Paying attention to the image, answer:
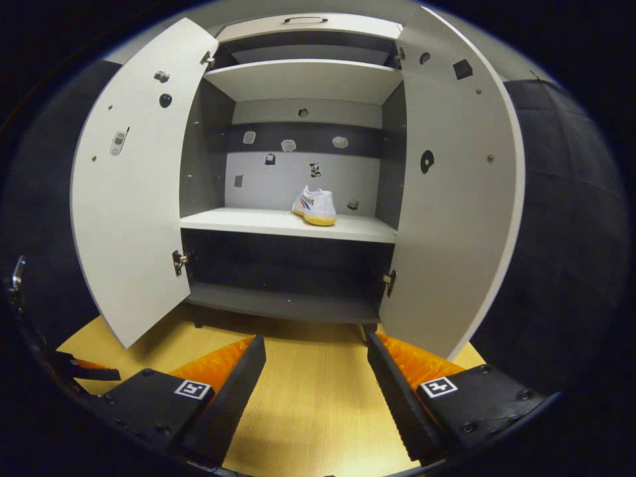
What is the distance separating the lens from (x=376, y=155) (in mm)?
591

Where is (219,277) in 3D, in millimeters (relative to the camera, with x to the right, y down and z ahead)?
(-281, 124, 548)

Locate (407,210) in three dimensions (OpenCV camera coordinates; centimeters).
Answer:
(15.6, -5.6, 34.1)

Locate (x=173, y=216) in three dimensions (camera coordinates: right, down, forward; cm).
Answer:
(-30.6, -5.4, 36.9)

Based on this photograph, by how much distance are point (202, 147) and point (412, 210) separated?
0.52 m

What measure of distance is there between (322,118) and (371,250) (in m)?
0.49

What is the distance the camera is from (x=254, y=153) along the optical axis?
601 millimetres

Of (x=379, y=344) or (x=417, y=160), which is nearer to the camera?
(x=379, y=344)

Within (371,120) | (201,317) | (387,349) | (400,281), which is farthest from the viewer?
(371,120)

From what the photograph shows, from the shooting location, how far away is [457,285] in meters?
0.19

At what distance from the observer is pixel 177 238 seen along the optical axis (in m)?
0.39

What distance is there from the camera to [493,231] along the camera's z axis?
0.457ft

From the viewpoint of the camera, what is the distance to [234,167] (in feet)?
2.02

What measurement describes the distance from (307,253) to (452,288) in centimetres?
52.6

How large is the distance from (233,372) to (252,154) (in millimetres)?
666

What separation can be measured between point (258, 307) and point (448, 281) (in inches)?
15.05

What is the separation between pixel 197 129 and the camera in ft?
1.28

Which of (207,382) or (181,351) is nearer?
(207,382)

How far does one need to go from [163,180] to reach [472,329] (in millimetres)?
539

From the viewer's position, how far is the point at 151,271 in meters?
0.30

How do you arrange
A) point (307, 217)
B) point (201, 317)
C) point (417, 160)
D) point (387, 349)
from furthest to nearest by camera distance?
point (201, 317) > point (307, 217) > point (417, 160) > point (387, 349)

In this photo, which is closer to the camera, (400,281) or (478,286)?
(478,286)

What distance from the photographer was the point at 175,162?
13.35 inches
